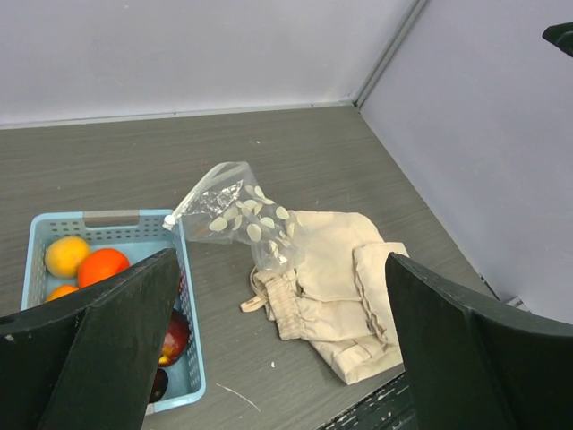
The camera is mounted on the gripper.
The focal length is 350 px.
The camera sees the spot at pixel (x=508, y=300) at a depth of 0.88 meters.
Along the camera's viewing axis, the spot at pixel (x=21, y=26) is 0.56 meters out.
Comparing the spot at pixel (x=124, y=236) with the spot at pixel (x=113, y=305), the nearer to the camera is the spot at pixel (x=113, y=305).
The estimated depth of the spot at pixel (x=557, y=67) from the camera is 0.70 meters.
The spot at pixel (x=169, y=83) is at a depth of 0.77 meters.
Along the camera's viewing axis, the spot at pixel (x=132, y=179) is 0.69 meters out.
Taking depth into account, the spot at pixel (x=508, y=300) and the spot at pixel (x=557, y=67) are 0.54 meters apart.
